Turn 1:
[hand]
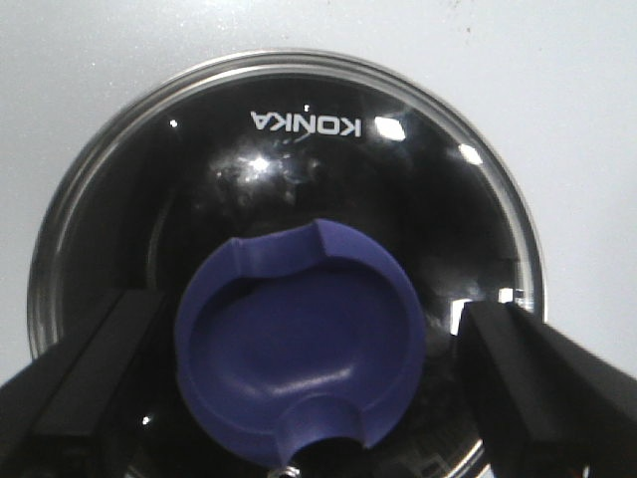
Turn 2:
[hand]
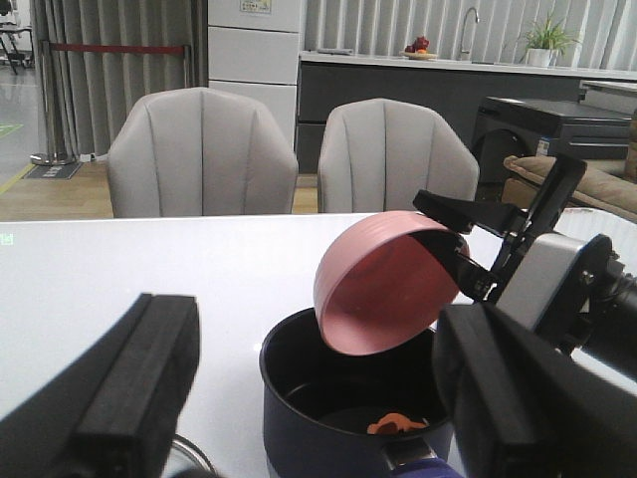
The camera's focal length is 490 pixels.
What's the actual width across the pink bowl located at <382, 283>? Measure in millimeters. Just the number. 125
